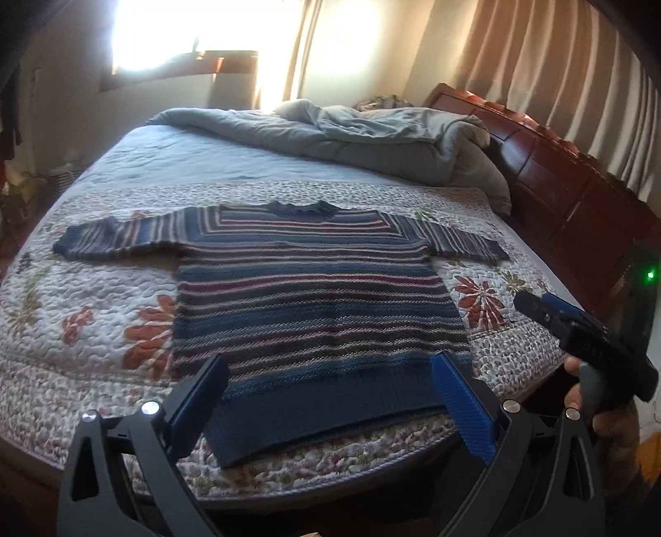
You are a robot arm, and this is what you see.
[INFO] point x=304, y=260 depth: 476 mm.
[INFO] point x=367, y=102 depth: 1771 mm.
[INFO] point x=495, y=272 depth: 623 mm.
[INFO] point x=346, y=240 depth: 559 mm.
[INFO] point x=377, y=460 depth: 265 mm.
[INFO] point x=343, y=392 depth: 318 mm.
